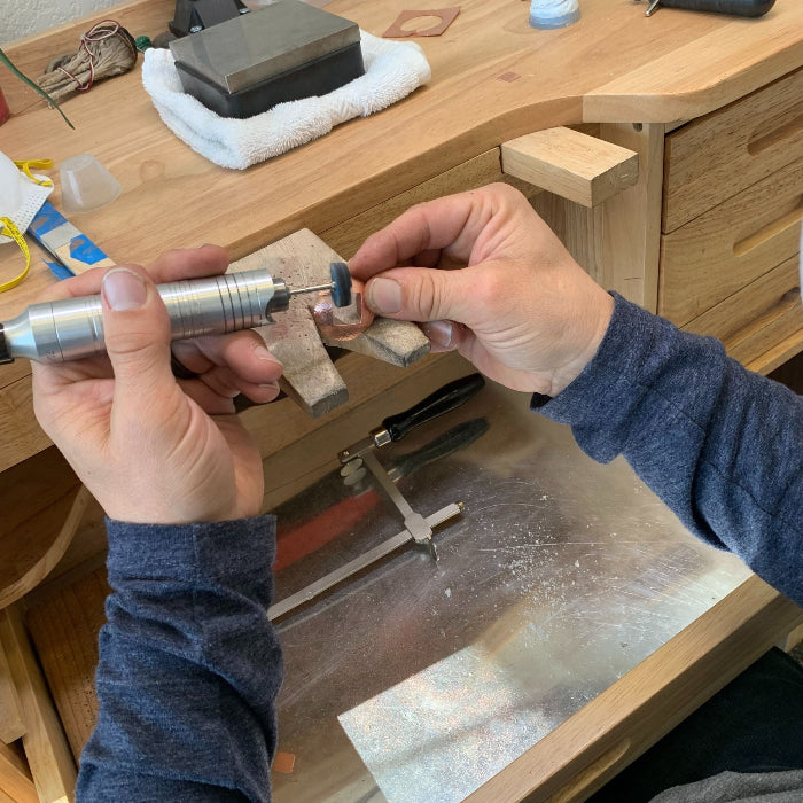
Input: Depth-wise, which is further back, the white towel @ [285, 116] or the shirt cuff @ [192, 548]?
Output: The white towel.
Input: Compute the real length of the shirt cuff @ [192, 548].
Output: 101 millimeters.
Input: the wooden block @ [305, 334], width
Output: 56 millimeters.
Input: What is the maximum extent of the copper sheet scrap @ [426, 31]?
Output: 72 millimeters.
